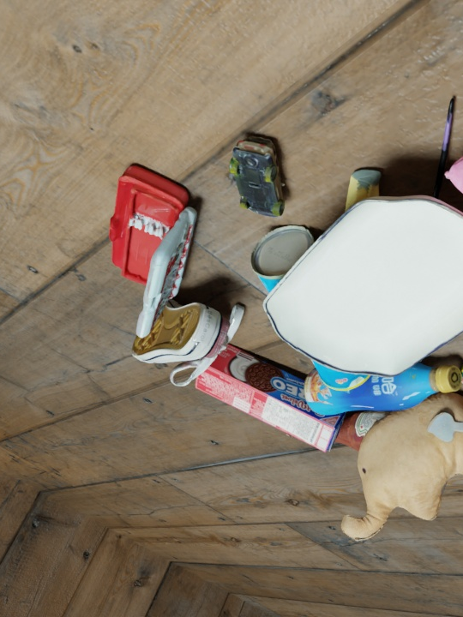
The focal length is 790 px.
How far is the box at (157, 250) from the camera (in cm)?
87.0
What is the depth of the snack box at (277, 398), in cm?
106.9
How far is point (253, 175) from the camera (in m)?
0.713
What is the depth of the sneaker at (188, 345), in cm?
98.2
